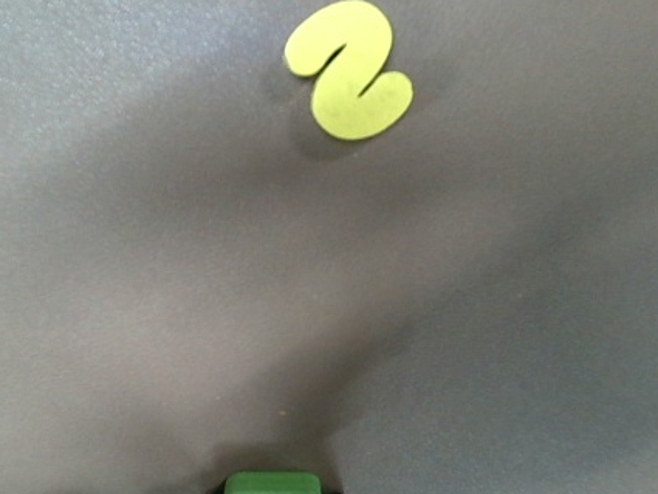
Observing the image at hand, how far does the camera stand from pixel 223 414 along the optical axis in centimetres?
13.8

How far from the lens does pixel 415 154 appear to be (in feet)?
0.418

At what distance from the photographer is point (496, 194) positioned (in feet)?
0.431

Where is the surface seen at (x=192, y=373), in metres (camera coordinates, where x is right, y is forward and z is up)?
(-0.031, 0.135, -0.029)

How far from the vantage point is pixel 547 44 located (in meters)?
0.125

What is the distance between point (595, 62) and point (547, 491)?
0.340 feet

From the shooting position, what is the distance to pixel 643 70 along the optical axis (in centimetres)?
12.8

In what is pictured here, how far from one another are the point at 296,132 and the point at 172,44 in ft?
0.095

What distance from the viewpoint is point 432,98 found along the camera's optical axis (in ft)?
0.410

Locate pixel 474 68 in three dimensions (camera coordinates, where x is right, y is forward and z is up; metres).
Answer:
(0.029, 0.124, 0.035)

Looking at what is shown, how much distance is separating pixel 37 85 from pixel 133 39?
0.069ft

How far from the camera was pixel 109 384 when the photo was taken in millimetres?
133

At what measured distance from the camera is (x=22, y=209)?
122 millimetres

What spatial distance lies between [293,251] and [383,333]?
0.093 ft

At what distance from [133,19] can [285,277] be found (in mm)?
59

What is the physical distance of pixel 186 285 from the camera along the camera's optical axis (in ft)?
0.425

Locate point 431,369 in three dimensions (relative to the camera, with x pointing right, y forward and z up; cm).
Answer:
(2.4, 14.0, -2.9)

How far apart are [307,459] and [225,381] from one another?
0.095 feet
